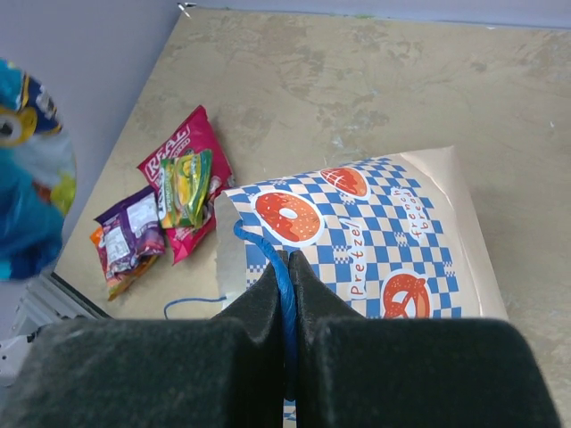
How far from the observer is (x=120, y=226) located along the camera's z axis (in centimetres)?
67.0

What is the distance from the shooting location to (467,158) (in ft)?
1.634

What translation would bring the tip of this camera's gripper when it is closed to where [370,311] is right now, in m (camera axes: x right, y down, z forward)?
(0.047, 0.039, 0.055)

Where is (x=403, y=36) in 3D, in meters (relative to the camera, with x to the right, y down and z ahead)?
(0.191, -0.311, 0.590)

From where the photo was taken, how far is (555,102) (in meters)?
0.470

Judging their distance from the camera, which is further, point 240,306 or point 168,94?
point 168,94

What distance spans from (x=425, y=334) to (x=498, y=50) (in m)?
0.628

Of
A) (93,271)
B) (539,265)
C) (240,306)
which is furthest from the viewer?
(93,271)

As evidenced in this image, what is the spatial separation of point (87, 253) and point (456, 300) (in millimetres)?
767

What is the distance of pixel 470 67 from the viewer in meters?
0.529

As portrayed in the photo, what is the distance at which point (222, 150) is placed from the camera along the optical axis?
0.683 m

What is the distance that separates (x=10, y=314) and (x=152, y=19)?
0.763m

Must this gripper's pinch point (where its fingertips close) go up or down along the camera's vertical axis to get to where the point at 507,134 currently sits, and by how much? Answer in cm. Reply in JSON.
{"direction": "up", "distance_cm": 13.4}

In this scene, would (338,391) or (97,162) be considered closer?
(338,391)

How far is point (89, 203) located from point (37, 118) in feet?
2.060

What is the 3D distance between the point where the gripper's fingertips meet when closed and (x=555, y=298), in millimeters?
423

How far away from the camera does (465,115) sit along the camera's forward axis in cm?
51.4

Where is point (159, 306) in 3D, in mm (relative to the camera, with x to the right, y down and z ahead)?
(-246, 163, 650)

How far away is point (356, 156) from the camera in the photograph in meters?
0.569

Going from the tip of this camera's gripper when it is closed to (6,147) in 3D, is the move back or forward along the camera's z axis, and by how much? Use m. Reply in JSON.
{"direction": "forward", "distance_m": 0.085}

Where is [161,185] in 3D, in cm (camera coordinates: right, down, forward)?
(-24.2, -6.3, 65.2)

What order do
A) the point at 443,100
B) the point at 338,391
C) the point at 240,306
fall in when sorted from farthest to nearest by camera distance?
1. the point at 443,100
2. the point at 240,306
3. the point at 338,391

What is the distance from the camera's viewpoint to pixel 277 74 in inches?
26.75

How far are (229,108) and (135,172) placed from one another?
0.260 m

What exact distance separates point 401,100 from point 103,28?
0.656 m

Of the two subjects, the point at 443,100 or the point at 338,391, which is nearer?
the point at 338,391

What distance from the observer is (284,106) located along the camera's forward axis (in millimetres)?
652
